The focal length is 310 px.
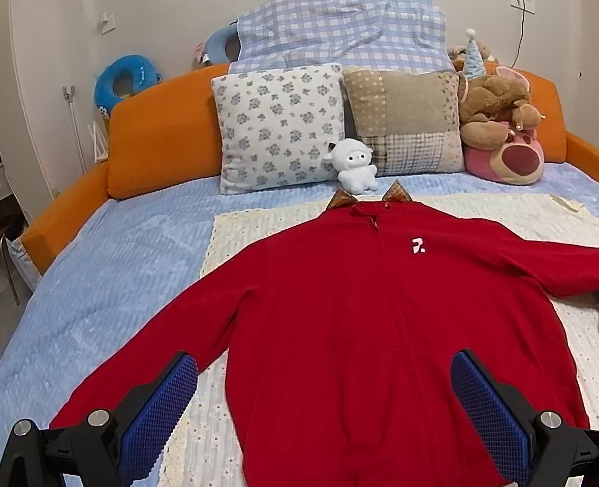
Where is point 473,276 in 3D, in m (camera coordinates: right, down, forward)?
(0.332, 0.060, 0.532)

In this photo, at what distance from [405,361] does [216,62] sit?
1.219m

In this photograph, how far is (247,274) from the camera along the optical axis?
0.614 m

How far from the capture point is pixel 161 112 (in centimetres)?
101.0

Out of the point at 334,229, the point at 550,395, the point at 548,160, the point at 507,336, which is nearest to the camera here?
the point at 550,395

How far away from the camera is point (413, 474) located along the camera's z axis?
0.912 ft

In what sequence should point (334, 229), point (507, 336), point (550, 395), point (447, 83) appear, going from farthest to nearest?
point (447, 83), point (334, 229), point (507, 336), point (550, 395)

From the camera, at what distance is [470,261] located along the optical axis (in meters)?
0.563

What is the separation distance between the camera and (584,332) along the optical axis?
1.250 feet

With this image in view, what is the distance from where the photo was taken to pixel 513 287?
488 millimetres

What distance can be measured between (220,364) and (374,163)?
29.60 inches

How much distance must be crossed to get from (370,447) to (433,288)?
312mm

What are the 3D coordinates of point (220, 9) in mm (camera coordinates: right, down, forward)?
(-358, -1017, 1046)

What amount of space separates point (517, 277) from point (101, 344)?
0.835m

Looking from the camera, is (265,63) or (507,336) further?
(265,63)

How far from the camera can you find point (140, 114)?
3.349 ft

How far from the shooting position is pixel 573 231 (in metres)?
0.617

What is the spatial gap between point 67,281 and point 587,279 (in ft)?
3.911

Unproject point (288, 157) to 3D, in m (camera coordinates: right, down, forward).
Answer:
(-0.034, -0.255, 0.910)

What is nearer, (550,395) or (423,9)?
(550,395)

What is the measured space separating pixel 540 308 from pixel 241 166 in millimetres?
861

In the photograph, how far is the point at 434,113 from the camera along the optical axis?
857 millimetres

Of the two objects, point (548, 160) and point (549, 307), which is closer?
point (549, 307)
